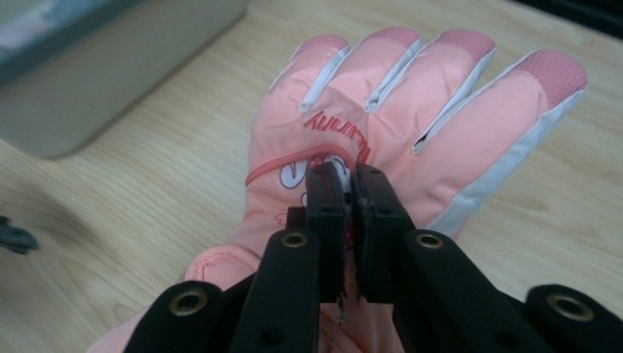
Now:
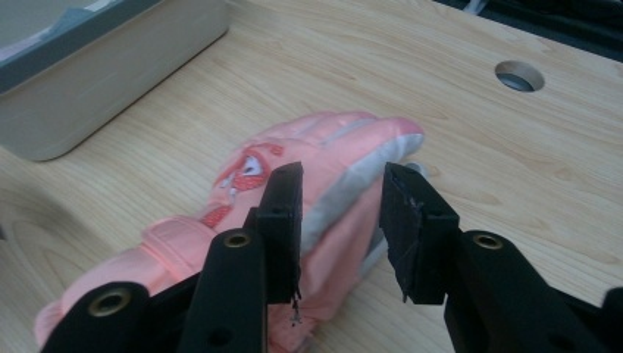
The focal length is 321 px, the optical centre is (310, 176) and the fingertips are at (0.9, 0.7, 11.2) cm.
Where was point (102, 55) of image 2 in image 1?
[117, 40]
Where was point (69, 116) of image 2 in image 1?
[82, 110]
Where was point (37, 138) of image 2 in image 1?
[48, 135]
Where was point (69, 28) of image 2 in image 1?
[75, 10]
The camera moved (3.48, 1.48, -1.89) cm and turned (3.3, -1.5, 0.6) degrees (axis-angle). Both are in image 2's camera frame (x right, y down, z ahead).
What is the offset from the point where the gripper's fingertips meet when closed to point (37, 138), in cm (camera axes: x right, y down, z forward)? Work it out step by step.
Match in image 1: (48, 135)
Lens distortion: small
With the camera's turn undone = (48, 135) rotated by (-3.3, 1.5, -0.6) degrees = (63, 157)
Parallax in x = 63 - 37 = 26 px
Pixels from centre = 63 - 310 = -247 px
Depth = (focal length · move right - pixels from centre · move ahead) / parallax = (321 · 3.48 - (-247) · (-1.89)) / 26 = (1117.08 - 466.83) / 26 = 650.25 / 26 = 25.0 cm
Right of the camera ≈ -21.6 cm
Down from the camera ≈ -2.9 cm
Offset = (right, down, depth) - fingertips = (-21.6, -2.9, 25.0) - (0.9, 0.7, 11.2) = (-22.5, -3.6, 13.8) cm
Between the fingers? no
